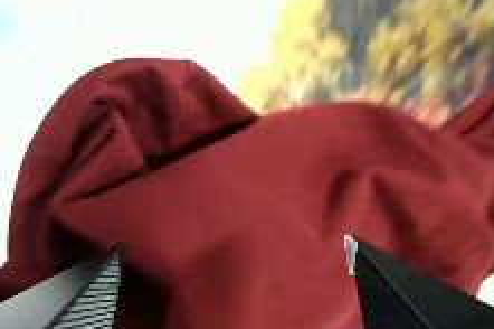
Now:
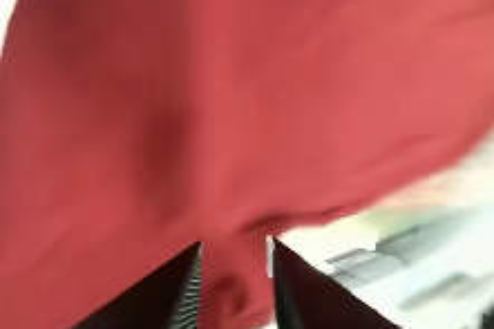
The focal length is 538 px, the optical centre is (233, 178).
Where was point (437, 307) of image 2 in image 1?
out of view
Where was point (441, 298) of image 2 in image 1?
out of view
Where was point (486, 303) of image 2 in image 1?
out of view
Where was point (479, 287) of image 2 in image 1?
out of view
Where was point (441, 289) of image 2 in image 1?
out of view
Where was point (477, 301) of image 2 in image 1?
out of view
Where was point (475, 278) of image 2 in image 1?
out of view
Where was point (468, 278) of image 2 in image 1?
out of view
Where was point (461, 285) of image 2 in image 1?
out of view
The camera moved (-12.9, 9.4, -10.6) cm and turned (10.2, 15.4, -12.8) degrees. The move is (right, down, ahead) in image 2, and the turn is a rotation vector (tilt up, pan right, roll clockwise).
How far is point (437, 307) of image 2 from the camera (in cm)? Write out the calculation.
Same point in image 1: out of view, so can't triangulate
Estimated depth ≈ 64.7 cm
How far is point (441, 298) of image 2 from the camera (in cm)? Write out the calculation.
Same point in image 1: out of view, so can't triangulate
Estimated depth ≈ 64.8 cm
